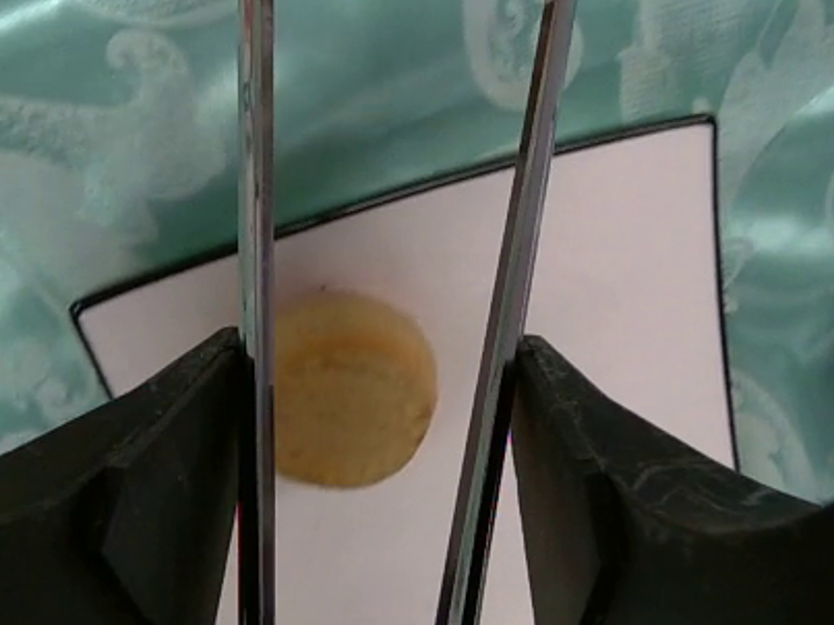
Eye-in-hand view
Q: How far away is the small yellow bun from the hand's fingertips?
A: about 9.2 cm
